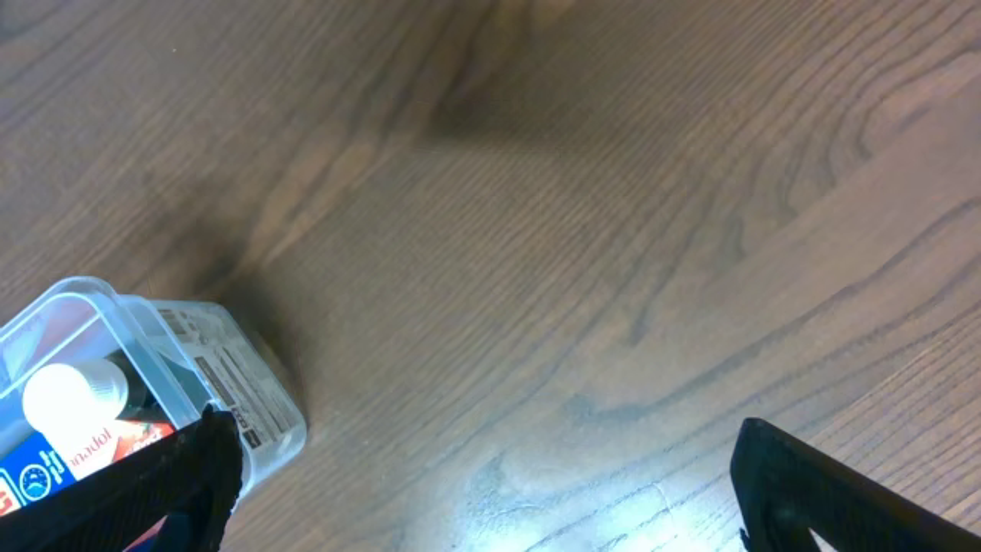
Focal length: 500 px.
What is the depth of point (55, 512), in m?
0.059
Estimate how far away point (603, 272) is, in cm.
28.5
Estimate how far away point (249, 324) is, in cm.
30.9
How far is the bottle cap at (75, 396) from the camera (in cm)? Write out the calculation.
True size ≈ 2.5 cm
Endpoints: (72, 365), (78, 427)
Apparent size = √((78 − 72)² + (427 − 365)²) = 62 px
Distance = focal length × true size / apparent size = 500 × 2.5 / 62 = 20.2 cm
